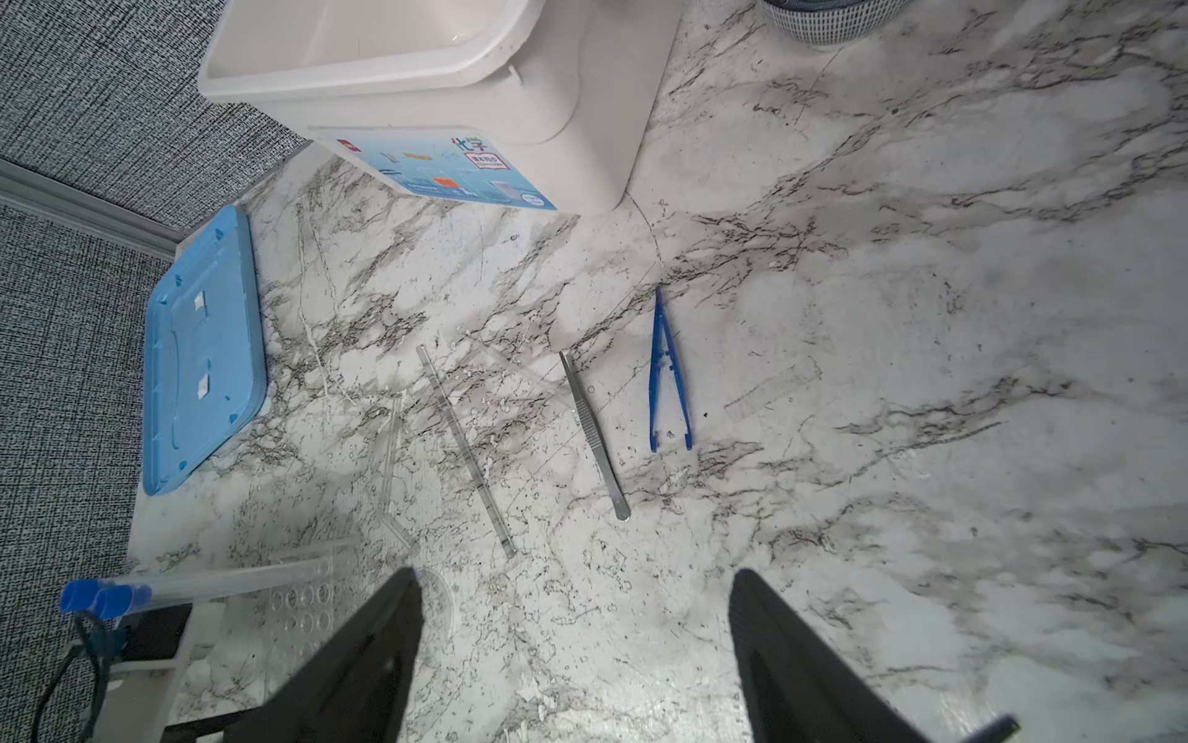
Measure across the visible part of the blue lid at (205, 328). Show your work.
Real size ≈ 33.7 cm
Opposite edges: (203, 460), (208, 225)
Size in the image = sqrt((208 - 203)^2 + (460 - 225)^2) = 235 px
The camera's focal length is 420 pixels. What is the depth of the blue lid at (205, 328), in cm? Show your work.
Distance from the camera = focal length * real size / size in the image = 420 * 33.7 / 235 = 60.2 cm
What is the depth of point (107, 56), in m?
0.493
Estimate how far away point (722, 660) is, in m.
0.235
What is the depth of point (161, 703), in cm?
24.8
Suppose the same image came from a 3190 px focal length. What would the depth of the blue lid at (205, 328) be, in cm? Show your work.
Distance from the camera = focal length * real size / size in the image = 3190 * 33.7 / 235 = 457.5 cm
